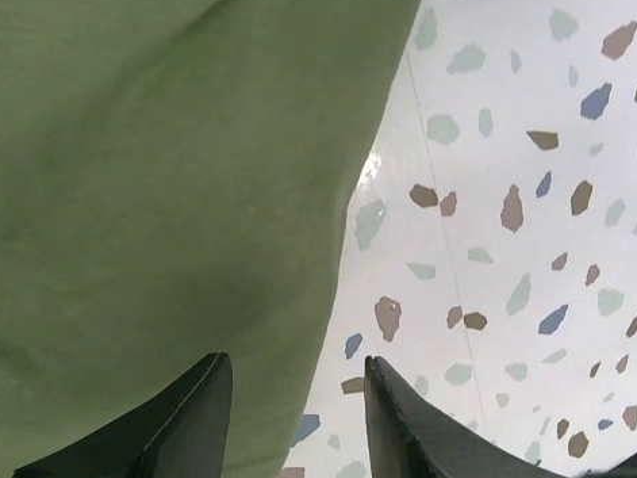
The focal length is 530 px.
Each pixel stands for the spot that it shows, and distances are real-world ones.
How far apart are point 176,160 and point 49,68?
41mm

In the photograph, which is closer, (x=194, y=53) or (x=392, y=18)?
(x=194, y=53)

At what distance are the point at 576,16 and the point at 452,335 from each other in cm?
14.2

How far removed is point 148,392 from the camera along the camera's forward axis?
17.9 centimetres

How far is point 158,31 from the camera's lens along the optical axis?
0.152 meters

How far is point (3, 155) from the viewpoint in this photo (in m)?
0.148

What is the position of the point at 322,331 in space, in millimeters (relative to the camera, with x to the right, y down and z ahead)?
(2, 35, 200)

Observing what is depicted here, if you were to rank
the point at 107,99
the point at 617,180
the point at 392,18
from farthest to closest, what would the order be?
the point at 617,180, the point at 392,18, the point at 107,99

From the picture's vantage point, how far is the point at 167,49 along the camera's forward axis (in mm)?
155

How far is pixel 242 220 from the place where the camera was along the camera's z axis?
17.3cm

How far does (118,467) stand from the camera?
0.231ft

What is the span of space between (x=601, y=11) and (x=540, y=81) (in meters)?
0.039

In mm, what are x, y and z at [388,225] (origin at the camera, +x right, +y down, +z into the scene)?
(28, -5, 209)

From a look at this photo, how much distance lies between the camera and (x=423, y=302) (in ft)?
0.738

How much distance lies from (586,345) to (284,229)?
186mm

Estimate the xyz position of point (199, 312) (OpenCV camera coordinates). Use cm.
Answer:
(-4.0, 2.5, 17.8)

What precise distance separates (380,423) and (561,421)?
22.0 cm

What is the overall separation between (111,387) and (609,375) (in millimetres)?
256

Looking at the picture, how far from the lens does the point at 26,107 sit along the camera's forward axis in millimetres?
147

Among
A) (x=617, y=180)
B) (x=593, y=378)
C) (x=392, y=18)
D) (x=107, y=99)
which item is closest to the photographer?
(x=107, y=99)

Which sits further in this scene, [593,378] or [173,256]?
[593,378]

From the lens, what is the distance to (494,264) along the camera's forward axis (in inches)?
9.21

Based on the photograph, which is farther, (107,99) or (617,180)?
(617,180)
